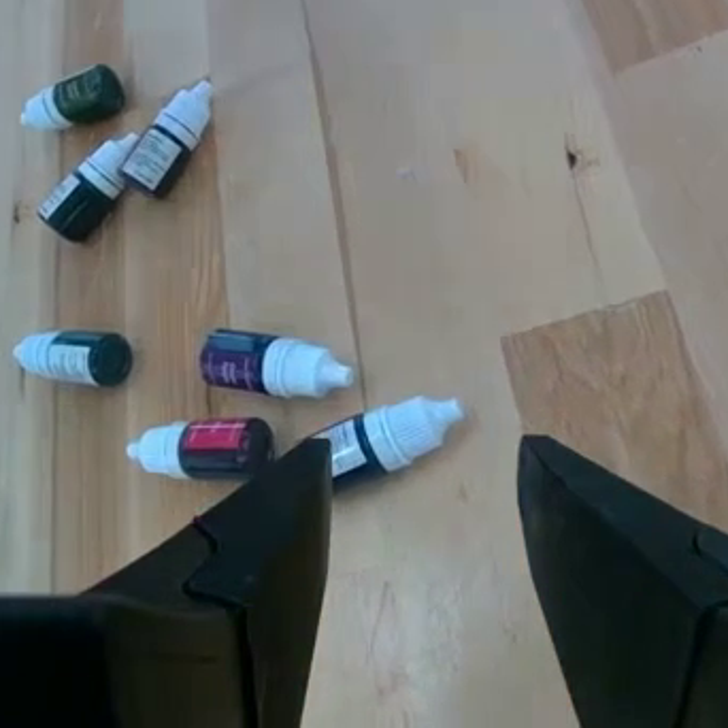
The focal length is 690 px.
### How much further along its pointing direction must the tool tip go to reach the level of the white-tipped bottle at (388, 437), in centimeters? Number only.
6.9

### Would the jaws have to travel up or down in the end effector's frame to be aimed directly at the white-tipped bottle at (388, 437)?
down

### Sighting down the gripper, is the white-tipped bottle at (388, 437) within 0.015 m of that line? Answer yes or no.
No

